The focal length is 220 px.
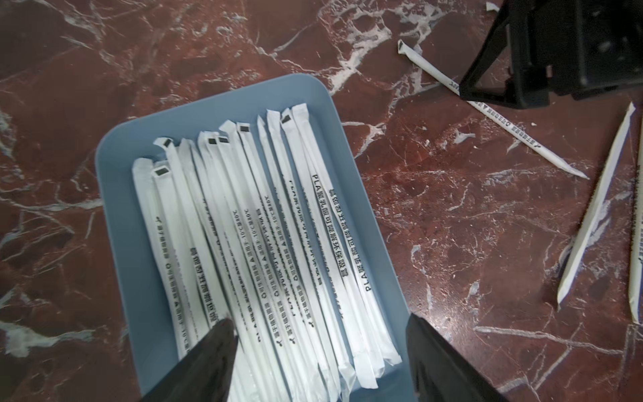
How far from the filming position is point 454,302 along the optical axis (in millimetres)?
204

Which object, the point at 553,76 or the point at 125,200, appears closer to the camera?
the point at 553,76

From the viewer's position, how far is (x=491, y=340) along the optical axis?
200 millimetres

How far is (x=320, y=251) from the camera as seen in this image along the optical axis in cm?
20.1

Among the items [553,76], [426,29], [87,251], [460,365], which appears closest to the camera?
[460,365]

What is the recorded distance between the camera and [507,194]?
0.737 ft

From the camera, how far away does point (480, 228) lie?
217 millimetres

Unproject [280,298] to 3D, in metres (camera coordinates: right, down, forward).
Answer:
(-0.034, 0.077, 0.188)

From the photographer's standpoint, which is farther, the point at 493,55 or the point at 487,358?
the point at 487,358

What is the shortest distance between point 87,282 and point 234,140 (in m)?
0.166

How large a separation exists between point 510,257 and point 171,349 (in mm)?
305

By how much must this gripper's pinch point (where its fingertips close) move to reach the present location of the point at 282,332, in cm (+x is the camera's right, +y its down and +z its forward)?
(-3.2, 5.2, 9.1)

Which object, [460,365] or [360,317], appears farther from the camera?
[360,317]

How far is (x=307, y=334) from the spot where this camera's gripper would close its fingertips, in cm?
10.7

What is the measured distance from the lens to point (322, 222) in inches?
8.03

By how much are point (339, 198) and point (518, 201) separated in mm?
179

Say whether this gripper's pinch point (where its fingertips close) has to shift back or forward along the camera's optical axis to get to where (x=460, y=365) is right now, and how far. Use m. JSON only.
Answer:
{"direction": "back", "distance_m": 0.029}

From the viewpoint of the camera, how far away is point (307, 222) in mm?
204

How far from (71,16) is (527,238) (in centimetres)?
49.8

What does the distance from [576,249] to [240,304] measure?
31.7 centimetres

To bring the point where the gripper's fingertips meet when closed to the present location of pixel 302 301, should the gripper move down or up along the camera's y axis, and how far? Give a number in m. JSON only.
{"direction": "down", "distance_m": 0.029}

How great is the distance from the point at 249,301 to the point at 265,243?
1.80 inches

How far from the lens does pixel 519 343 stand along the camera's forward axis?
0.202 m

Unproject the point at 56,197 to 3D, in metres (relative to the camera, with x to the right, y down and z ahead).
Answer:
(-0.233, -0.002, 0.198)

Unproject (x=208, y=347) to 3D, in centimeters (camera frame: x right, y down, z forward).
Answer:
(-3.8, 4.7, 7.7)

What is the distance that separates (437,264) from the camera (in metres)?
0.209

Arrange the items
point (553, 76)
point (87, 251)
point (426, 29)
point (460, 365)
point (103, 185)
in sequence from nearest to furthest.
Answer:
point (460, 365)
point (553, 76)
point (103, 185)
point (87, 251)
point (426, 29)
